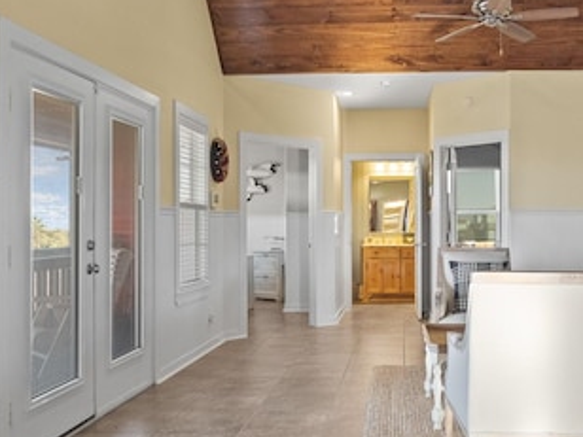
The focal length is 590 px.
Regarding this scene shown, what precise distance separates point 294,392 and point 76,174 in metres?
1.99

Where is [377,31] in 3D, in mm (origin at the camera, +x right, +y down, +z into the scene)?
(862, -1829, 5693)

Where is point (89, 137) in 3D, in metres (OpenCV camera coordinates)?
(-1.17, -0.48, 3.70)

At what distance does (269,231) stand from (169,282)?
13.7ft

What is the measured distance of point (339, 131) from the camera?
7552 millimetres

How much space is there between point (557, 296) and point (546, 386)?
39 cm

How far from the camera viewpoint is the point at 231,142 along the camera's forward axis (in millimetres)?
6315

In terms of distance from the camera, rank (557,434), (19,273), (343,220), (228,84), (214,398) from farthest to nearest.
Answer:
(343,220), (228,84), (214,398), (19,273), (557,434)

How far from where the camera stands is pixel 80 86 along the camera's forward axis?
3.60 meters

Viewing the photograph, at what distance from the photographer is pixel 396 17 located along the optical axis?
218 inches

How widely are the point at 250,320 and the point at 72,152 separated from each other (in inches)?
164

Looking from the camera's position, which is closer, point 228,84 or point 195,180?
point 195,180

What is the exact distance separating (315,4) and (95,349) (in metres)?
3.62

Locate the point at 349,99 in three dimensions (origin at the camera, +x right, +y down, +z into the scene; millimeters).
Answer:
(759, -1503, 7396)

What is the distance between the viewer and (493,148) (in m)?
6.11

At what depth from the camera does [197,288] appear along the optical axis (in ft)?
17.4

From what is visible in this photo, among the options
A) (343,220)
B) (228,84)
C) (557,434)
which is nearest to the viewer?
(557,434)

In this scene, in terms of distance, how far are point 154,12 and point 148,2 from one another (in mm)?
100

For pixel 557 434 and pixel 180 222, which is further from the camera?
pixel 180 222

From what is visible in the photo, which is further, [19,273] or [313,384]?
[313,384]

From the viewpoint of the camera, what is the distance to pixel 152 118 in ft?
14.9

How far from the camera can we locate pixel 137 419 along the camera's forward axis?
3.72m

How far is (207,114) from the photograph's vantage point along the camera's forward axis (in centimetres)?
576
